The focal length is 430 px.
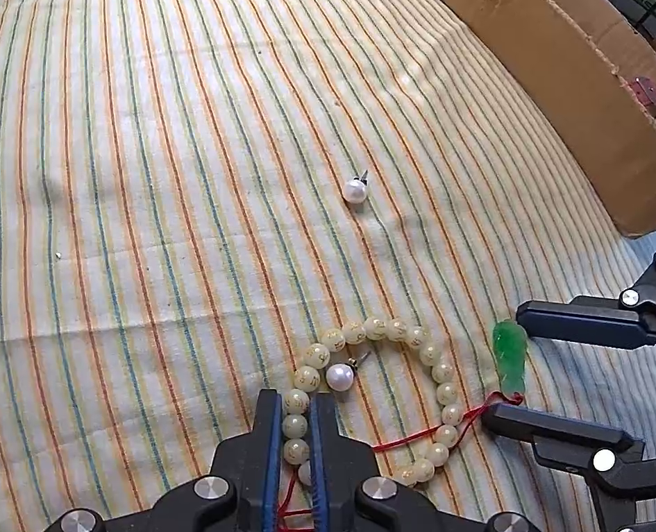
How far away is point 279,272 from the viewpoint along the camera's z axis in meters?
0.136

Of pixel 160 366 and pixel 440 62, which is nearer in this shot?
pixel 160 366

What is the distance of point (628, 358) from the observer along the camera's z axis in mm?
179

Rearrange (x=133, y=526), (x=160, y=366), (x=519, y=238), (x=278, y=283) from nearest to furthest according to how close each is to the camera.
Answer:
(x=133, y=526) → (x=160, y=366) → (x=278, y=283) → (x=519, y=238)

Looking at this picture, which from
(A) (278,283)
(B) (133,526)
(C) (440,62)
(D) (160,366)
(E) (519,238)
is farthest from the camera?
(C) (440,62)

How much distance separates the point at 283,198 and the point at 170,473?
0.316ft

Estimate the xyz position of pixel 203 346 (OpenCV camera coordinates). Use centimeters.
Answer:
(-3.6, 2.3, 11.9)

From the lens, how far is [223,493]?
72 mm

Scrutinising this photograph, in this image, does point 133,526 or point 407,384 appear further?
point 407,384

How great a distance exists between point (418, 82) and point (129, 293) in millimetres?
166

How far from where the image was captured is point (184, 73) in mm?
159

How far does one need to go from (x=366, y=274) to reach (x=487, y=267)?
5.5 centimetres

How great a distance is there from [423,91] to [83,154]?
15.5 centimetres

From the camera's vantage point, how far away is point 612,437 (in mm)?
107

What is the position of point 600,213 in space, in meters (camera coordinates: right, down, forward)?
(0.160, -0.033, 0.214)

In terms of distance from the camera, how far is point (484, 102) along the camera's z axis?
0.212m

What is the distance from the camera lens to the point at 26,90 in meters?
0.134

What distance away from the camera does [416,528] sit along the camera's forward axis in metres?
0.066

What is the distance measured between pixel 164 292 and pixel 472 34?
0.253m

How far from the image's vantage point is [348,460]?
0.088 metres

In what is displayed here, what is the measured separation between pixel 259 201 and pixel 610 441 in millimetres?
142

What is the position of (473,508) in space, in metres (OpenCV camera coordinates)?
(0.052, 0.082, 0.125)

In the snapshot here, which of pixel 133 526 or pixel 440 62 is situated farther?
pixel 440 62
